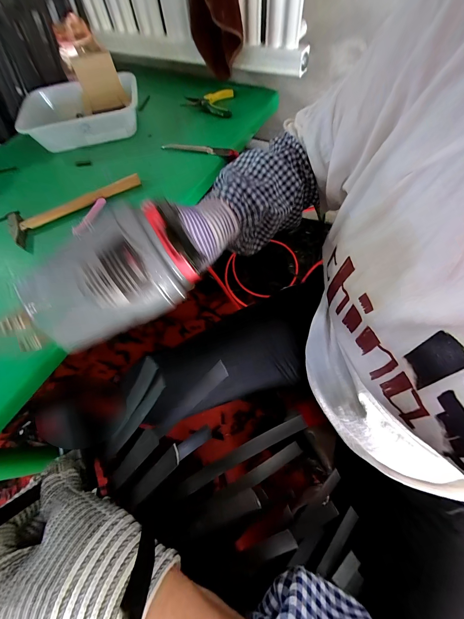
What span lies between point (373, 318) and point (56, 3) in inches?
45.20

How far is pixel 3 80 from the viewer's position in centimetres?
64.0

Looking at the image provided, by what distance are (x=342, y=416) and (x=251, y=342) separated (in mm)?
159

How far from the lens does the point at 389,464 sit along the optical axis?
31.4cm

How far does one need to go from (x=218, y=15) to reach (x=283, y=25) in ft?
0.51

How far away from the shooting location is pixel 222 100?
0.67 m

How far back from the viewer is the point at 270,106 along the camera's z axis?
661 mm

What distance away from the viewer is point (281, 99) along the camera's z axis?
673 mm

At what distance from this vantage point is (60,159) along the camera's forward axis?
586mm

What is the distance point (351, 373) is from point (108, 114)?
0.69m

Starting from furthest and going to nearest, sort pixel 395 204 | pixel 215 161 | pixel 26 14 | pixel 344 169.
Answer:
pixel 26 14 → pixel 215 161 → pixel 344 169 → pixel 395 204

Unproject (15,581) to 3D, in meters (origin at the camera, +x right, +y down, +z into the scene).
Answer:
(-0.110, 0.138, 0.127)

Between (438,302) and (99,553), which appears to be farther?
(438,302)

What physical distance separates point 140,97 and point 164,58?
170mm

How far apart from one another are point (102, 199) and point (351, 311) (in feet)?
1.68

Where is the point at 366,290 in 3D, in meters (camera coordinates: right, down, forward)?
(0.126, -0.018, 0.233)

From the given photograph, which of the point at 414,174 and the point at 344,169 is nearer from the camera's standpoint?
the point at 414,174

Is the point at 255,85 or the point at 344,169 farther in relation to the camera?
the point at 255,85

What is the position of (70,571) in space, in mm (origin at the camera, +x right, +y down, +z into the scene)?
(-82, 133, 127)

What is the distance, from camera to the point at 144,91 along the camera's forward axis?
2.121ft

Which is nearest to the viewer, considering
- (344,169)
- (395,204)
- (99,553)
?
(99,553)

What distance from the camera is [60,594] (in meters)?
0.12

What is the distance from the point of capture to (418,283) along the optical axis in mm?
190
